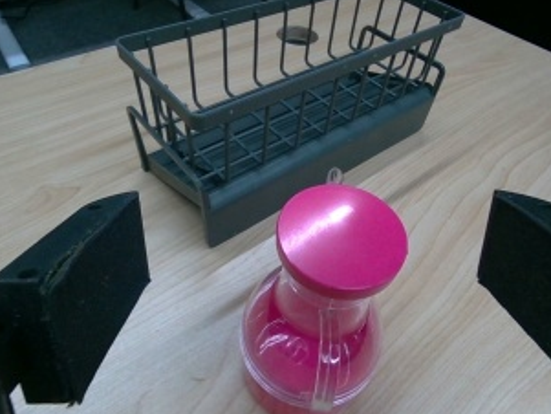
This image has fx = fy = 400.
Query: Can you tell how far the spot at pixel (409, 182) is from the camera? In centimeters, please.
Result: 31.6
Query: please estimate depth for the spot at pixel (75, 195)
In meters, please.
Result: 0.288
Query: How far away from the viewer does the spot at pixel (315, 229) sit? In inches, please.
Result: 5.1
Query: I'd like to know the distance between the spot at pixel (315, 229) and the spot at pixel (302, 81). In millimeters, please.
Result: 117
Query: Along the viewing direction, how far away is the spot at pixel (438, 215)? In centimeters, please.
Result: 29.4
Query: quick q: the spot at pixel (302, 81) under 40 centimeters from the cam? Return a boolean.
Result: true
